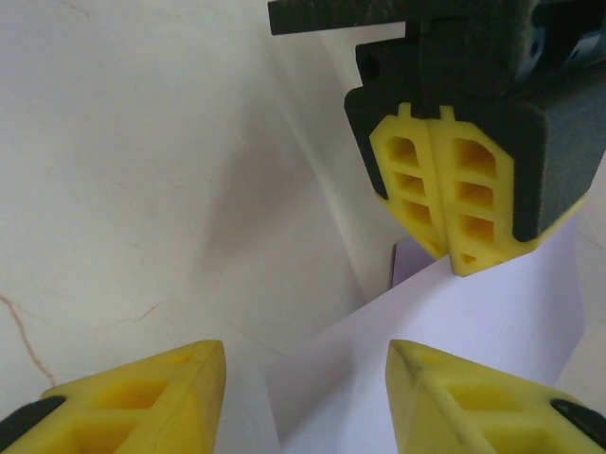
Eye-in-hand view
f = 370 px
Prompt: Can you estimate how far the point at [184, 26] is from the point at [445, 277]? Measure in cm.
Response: About 14.8 cm

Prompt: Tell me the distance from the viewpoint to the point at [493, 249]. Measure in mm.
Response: About 101 mm

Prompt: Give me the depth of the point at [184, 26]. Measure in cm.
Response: About 16.0 cm

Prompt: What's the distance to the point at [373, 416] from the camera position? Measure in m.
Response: About 0.119 m

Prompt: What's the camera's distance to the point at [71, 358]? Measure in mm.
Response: About 100 mm

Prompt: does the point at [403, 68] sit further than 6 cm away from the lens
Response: Yes

